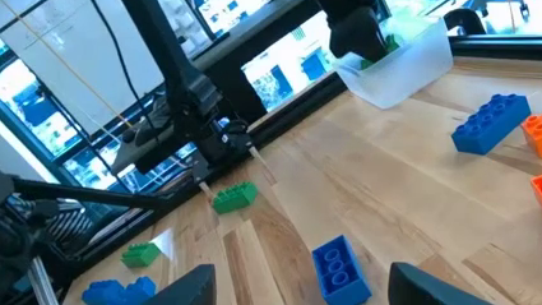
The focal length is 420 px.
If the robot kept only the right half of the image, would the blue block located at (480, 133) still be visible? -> Yes
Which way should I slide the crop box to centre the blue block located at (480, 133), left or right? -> Right
